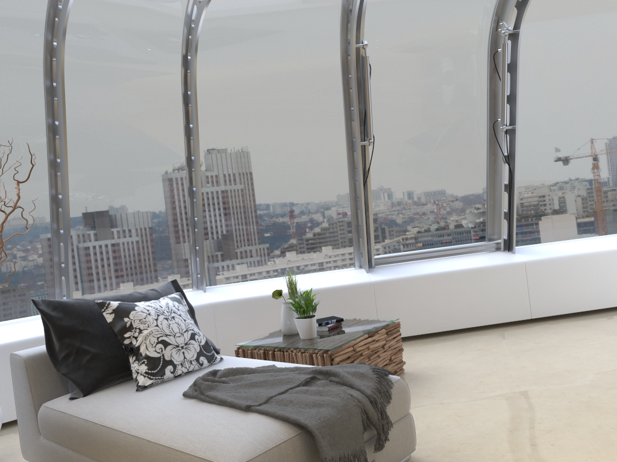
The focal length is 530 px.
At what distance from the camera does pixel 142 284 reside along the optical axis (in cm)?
513

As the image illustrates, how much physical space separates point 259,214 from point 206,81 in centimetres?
137

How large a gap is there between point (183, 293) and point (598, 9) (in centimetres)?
469

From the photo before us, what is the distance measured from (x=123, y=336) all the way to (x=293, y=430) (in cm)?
134

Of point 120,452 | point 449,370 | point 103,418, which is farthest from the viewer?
point 449,370

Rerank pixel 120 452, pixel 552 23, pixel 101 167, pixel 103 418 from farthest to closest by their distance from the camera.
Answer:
1. pixel 552 23
2. pixel 101 167
3. pixel 103 418
4. pixel 120 452

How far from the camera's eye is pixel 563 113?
5.48 meters

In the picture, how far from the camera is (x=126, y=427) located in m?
2.42

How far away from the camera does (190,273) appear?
5.43 m

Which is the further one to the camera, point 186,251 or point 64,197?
point 186,251

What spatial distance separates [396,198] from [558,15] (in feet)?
7.60

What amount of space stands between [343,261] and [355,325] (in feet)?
5.15

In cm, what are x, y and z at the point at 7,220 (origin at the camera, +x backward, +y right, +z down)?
(-429, -242, -8)

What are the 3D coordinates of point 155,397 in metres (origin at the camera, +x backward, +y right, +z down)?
(-2.70, -0.77, 0.84)

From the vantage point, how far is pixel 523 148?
5.53 m

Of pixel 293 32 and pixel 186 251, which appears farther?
pixel 186 251

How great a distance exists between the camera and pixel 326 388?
8.19 feet

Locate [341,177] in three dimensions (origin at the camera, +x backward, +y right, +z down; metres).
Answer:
(-5.38, 0.34, -0.54)

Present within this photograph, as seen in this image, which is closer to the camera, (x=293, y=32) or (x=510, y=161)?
(x=293, y=32)

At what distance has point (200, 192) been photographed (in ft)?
16.3

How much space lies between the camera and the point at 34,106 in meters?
4.23

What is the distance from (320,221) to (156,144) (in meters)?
1.76

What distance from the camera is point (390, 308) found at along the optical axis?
204 inches
